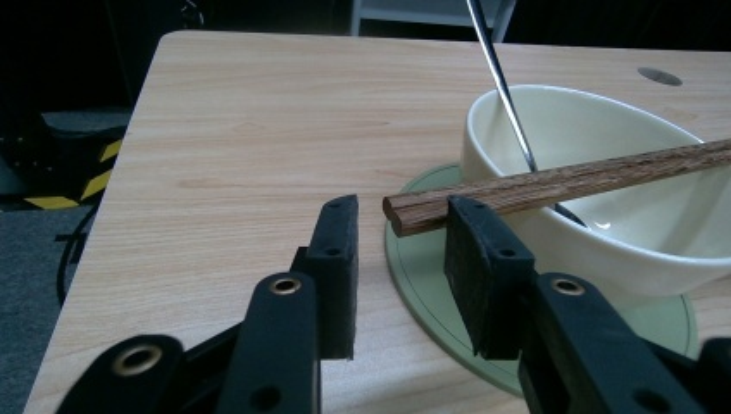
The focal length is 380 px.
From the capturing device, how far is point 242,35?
37.6cm

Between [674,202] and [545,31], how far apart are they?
222.8 centimetres

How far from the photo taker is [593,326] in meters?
0.058

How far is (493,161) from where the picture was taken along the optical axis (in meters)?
0.207

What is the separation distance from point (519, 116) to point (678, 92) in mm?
352

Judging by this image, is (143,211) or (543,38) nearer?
(143,211)

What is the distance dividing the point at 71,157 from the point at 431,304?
1.382 meters

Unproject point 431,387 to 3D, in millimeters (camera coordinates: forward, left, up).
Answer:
(148, -26, -71)

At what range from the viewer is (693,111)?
38.2 cm

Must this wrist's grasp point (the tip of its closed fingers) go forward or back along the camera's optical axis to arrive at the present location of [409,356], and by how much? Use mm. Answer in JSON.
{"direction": "forward", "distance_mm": 42}

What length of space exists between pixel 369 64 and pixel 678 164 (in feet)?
0.902

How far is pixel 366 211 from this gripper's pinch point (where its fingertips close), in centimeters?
10.2

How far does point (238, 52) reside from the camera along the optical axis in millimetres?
346

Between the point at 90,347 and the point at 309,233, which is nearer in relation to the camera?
the point at 90,347

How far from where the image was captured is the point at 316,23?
159.4 centimetres

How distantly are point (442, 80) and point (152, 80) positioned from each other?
0.823 feet

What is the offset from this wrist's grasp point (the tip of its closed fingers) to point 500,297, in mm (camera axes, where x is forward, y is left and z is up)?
(-40, -17, -10)

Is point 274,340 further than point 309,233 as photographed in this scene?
No

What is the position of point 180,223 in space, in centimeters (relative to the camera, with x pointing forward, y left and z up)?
(19.1, 9.5, -0.8)

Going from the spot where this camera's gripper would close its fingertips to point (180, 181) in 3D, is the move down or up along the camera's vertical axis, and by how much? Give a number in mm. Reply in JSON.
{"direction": "up", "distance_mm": 22}

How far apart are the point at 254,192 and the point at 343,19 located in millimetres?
1656

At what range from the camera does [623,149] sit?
0.650 feet

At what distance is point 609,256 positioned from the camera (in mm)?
121

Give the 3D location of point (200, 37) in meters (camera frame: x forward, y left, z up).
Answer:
(0.360, 0.160, 0.165)

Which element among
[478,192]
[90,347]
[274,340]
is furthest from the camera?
[90,347]

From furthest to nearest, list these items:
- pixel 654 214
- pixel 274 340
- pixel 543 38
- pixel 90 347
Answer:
pixel 543 38 → pixel 654 214 → pixel 90 347 → pixel 274 340

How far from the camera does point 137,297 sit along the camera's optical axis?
0.521 ft
